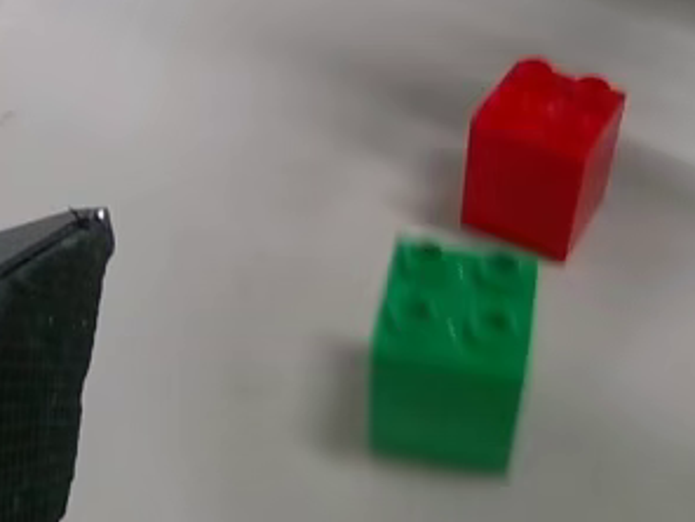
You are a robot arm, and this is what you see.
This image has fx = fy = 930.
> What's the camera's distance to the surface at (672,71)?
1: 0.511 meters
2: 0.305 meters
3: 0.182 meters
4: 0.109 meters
2
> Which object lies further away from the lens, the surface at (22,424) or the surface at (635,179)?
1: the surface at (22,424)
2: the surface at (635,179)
2
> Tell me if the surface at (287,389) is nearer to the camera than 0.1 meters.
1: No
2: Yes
1
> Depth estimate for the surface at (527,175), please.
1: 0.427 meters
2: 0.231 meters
2
